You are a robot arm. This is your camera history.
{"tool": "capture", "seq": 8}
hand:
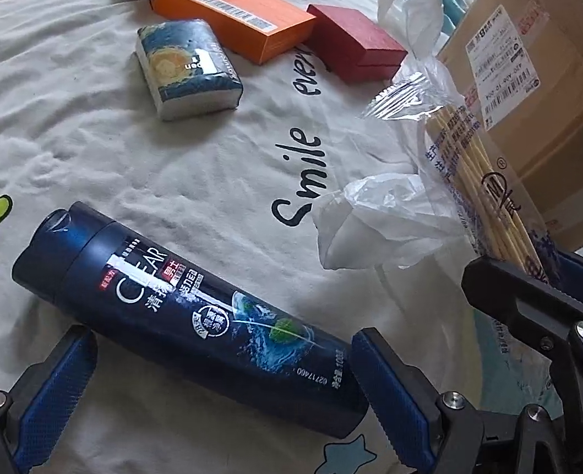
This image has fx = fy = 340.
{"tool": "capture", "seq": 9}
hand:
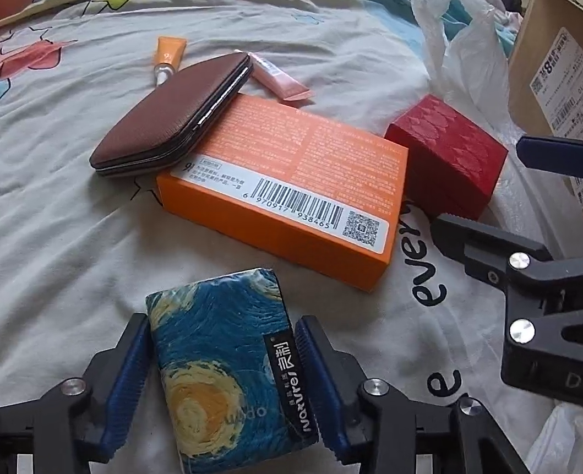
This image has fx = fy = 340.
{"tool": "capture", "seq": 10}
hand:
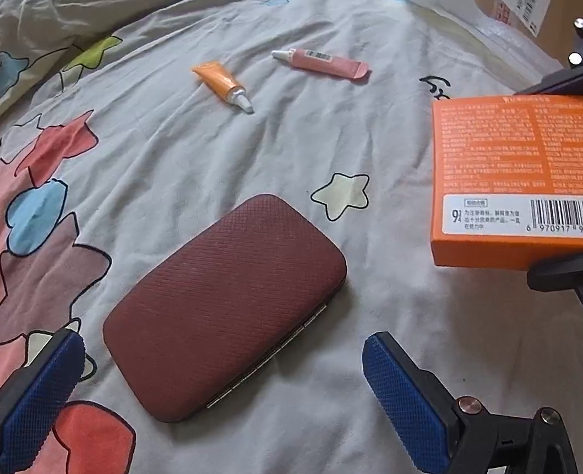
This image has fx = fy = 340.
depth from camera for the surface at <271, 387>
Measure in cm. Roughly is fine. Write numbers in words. thirteen centimetres
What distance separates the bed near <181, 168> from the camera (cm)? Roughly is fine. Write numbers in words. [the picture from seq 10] nineteen centimetres
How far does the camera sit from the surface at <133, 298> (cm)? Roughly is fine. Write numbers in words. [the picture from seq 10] fourteen centimetres
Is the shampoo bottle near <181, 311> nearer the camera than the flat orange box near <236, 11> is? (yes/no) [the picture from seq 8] yes
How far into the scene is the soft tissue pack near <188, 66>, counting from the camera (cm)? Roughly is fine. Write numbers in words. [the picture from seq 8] fifteen centimetres
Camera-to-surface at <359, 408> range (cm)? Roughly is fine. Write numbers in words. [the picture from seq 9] eight centimetres
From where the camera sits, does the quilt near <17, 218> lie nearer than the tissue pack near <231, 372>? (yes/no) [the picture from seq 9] no
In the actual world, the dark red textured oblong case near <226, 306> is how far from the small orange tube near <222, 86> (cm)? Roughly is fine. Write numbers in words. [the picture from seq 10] sixteen centimetres
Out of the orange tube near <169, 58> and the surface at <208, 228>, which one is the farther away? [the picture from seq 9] the orange tube near <169, 58>
